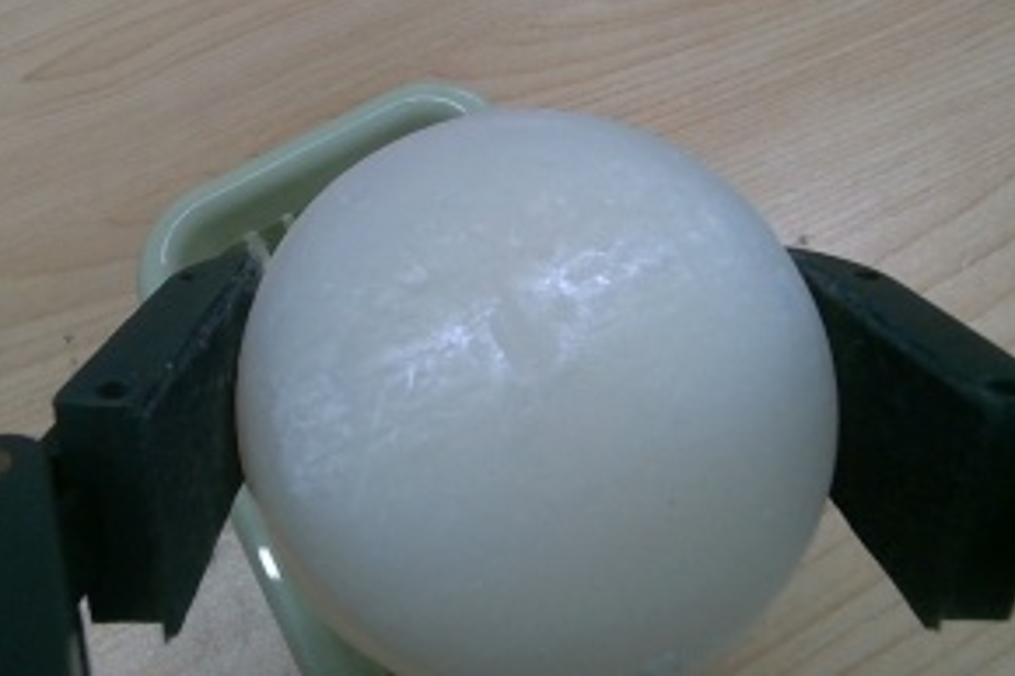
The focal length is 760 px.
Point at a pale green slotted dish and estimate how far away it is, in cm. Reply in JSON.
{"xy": [243, 204], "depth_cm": 16.0}
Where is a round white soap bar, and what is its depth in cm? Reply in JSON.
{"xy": [540, 401], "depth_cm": 6.9}
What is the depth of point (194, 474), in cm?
7.5
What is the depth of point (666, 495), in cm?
6.9
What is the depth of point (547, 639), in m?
0.067
